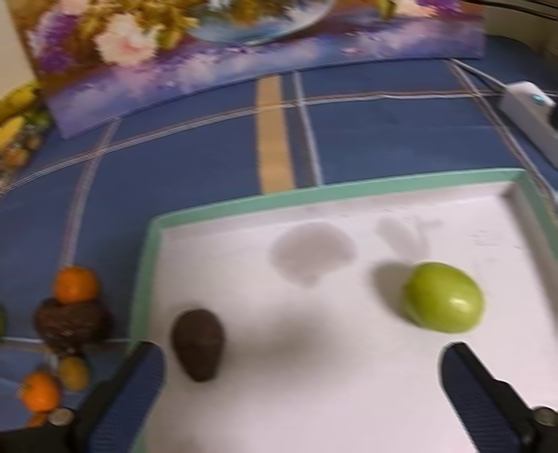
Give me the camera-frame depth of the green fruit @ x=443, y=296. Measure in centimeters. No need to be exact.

Roughly 16 cm

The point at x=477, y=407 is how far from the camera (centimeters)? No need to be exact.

Roughly 7 cm

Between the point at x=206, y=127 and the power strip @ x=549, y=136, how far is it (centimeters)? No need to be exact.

Roughly 34 cm

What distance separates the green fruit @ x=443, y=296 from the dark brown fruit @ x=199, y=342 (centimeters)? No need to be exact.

Roughly 14 cm

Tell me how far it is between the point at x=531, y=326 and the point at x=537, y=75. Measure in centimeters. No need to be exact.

Roughly 36 cm

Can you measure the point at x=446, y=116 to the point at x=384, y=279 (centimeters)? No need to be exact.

Roughly 19 cm

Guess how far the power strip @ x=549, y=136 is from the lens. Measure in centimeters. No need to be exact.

Roughly 23 cm

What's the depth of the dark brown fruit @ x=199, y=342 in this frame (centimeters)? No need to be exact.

Roughly 18 cm

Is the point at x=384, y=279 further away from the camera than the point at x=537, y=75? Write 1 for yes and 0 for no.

0

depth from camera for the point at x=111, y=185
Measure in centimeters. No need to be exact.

Roughly 31 cm

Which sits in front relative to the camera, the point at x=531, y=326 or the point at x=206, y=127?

The point at x=531, y=326

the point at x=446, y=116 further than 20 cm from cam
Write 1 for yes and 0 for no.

1

